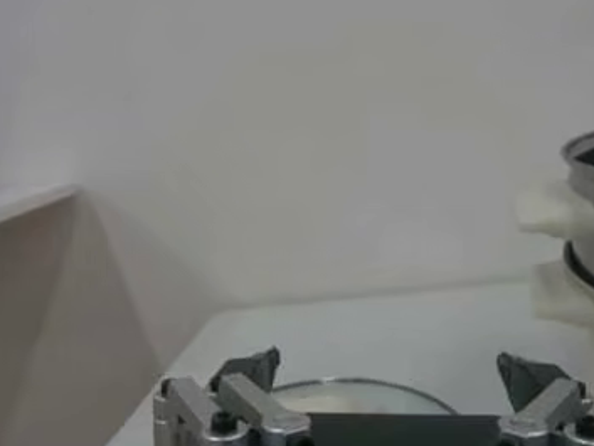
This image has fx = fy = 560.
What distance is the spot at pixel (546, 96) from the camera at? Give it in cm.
63
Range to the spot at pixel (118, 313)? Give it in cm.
85
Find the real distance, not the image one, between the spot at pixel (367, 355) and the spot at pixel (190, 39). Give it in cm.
45
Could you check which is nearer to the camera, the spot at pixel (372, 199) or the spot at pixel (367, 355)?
spot at pixel (367, 355)
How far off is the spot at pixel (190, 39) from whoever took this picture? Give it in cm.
72
